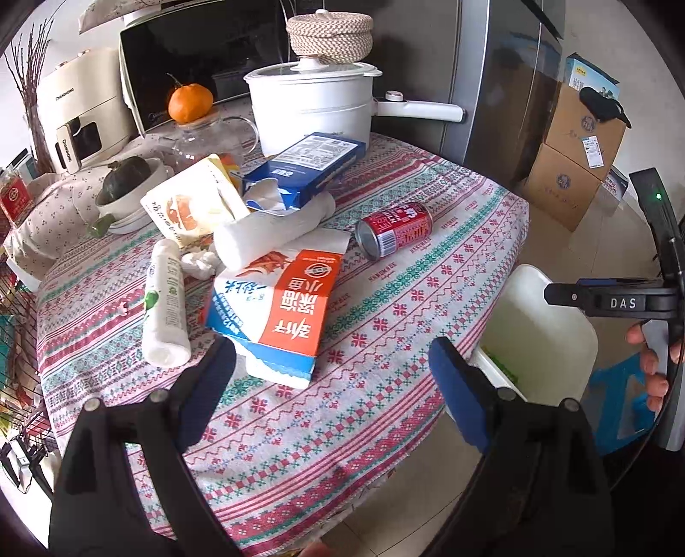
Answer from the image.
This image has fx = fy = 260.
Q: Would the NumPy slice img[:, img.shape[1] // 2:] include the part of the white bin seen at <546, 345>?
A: Yes
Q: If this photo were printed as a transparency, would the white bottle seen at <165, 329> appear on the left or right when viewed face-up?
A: Left
